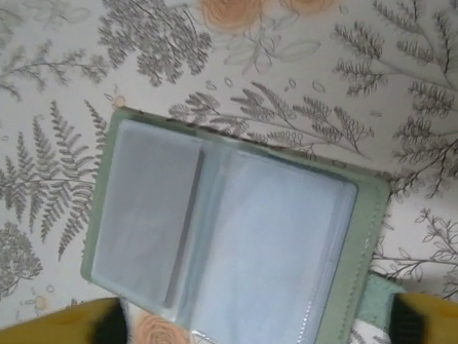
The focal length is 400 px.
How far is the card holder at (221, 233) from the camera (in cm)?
20.6
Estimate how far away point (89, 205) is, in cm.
24.5
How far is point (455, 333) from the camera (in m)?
0.070
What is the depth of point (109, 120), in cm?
23.9
